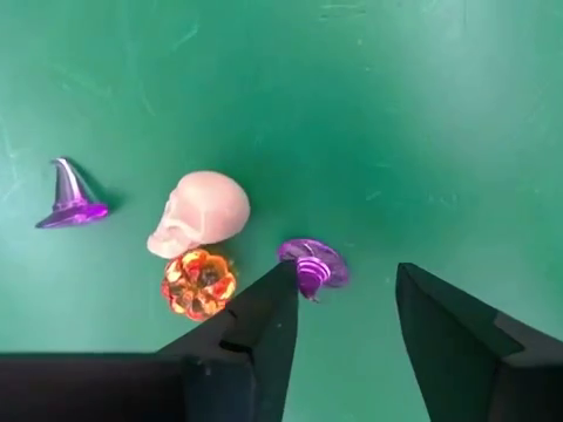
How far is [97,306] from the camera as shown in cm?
13.5

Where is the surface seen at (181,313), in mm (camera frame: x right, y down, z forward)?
(-33, 34, 129)

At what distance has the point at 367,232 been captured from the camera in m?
0.109

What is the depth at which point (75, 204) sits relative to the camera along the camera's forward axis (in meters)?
0.124

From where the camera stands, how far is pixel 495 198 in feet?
0.323

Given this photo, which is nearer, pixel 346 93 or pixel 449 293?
pixel 449 293

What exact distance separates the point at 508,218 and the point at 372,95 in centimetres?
5.0

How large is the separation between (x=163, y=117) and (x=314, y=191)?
1.93 inches

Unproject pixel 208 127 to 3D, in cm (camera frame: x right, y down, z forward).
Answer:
(-2.1, -2.4, 11.2)

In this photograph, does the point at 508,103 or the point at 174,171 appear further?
the point at 174,171

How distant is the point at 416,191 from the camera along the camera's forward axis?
0.103m

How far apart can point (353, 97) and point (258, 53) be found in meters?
0.028

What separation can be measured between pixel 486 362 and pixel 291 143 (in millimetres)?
73

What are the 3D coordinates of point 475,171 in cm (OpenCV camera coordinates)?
(5.2, -1.1, 9.8)

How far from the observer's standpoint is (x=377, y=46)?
0.097 metres

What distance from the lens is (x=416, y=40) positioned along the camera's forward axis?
0.094 meters

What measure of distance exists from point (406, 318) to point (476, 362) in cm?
3.3

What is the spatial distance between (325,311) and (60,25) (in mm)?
114

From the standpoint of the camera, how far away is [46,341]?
14.2 centimetres

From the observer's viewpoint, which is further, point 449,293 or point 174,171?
point 174,171

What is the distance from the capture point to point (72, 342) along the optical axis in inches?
5.53
